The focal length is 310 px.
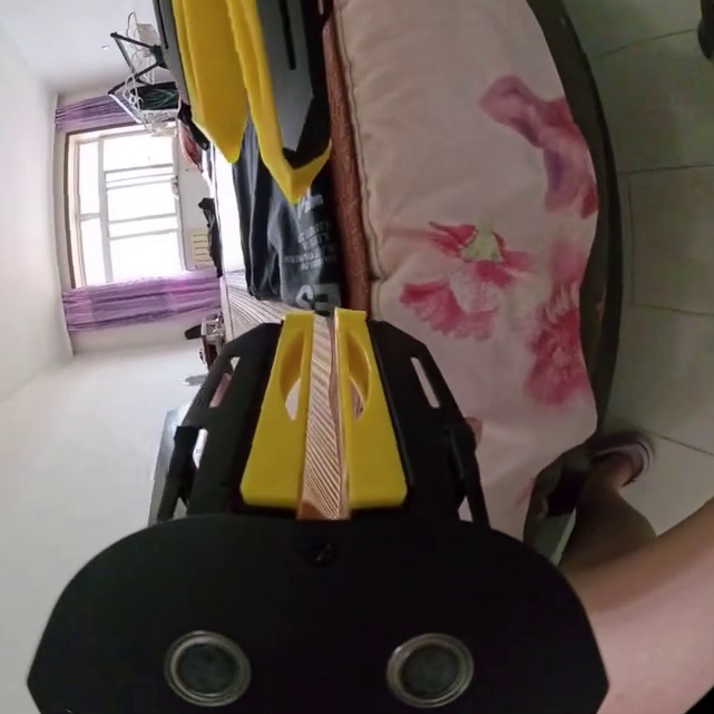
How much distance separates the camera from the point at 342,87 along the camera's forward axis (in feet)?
0.592

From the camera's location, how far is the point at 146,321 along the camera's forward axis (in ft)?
10.998

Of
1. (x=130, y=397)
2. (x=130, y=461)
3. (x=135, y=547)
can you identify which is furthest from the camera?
(x=130, y=397)

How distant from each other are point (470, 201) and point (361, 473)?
0.188 meters

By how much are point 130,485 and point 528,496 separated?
1.955 meters

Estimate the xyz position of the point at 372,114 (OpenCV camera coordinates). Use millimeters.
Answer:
(16, -169, 180)

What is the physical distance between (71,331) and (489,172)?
4694 millimetres

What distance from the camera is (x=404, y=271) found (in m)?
0.219

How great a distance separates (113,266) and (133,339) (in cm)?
101.1

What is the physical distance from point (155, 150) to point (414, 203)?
453.2cm

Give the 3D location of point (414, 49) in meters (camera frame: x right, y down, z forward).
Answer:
(0.050, -0.212, 0.152)

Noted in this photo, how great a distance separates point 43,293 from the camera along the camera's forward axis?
2.427 metres

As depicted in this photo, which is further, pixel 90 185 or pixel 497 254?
pixel 90 185

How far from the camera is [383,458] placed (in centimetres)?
7.6

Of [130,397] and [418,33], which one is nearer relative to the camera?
[418,33]

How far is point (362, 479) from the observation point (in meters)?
0.071

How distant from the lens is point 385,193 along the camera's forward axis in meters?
0.198

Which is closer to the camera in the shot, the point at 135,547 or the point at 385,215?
the point at 135,547

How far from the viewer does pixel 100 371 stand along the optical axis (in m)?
2.724

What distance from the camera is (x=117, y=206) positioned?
296.3 centimetres

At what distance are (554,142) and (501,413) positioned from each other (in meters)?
0.215

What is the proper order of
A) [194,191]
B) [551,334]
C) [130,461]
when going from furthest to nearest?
[194,191], [130,461], [551,334]

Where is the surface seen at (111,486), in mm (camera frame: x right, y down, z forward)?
(-1385, 820, 1413)
